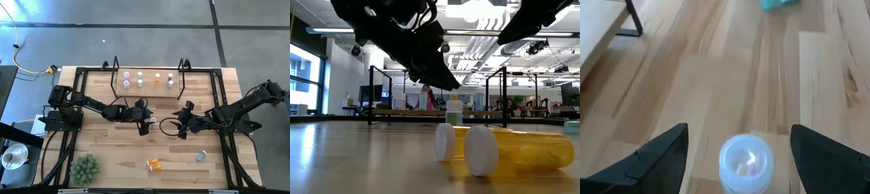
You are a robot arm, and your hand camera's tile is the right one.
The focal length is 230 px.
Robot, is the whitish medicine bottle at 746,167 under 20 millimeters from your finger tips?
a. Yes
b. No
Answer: b
